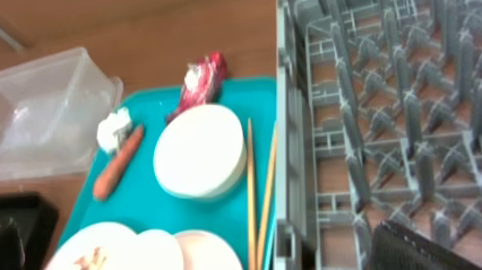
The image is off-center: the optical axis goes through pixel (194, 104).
If the gripper had to move its fingertip point to the carrot, what x, y, z displacement in centimeters along the camera axes (x right, y down, z forward) would that be?
Answer: (-12.5, 7.7, 42.2)
